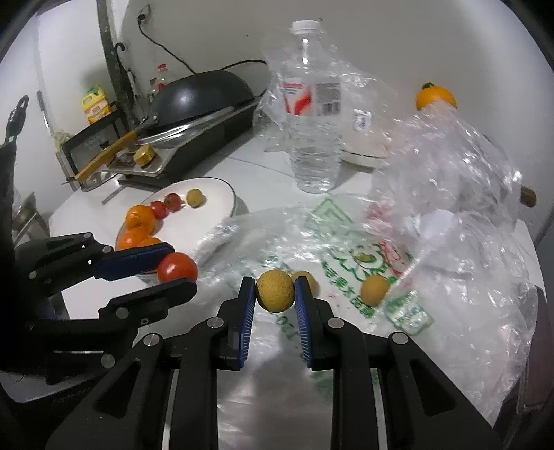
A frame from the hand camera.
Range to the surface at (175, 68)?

0.606 m.

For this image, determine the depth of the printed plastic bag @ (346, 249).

0.208 m.

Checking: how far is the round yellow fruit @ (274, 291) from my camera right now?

0.112 m.

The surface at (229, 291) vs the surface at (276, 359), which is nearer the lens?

The surface at (276, 359).

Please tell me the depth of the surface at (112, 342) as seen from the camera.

0.064 m.

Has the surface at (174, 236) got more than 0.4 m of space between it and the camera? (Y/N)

N.

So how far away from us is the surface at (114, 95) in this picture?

0.718 m.

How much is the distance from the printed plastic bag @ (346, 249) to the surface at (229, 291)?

0.124 m.

